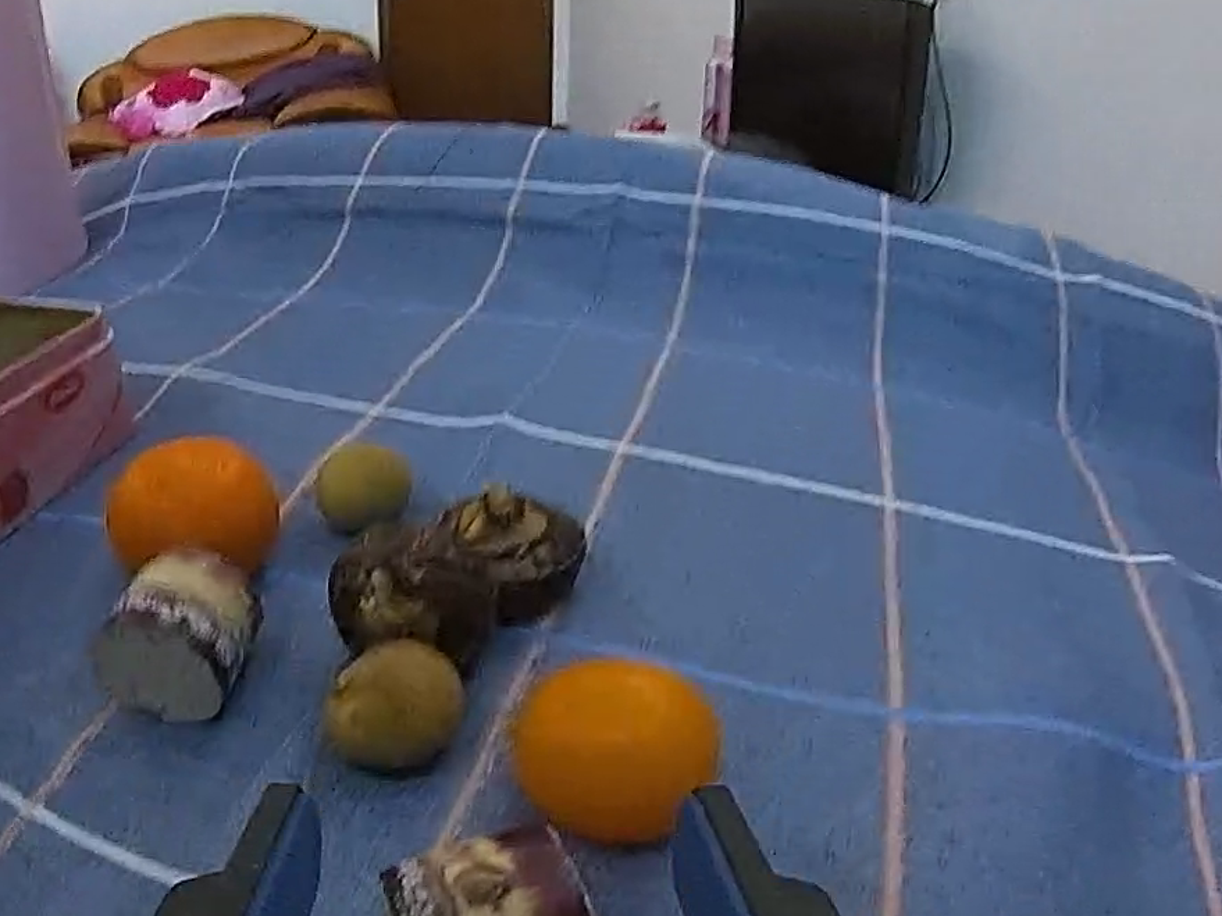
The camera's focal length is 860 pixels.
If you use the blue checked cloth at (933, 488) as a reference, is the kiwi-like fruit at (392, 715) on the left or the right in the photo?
Left.
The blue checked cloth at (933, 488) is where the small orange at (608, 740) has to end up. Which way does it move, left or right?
Right.
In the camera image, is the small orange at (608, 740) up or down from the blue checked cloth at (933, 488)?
Down.
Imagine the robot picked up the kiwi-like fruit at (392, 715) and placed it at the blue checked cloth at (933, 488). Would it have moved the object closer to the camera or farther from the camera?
Farther.
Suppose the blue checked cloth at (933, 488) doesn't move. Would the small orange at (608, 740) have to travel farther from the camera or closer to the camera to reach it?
Farther.
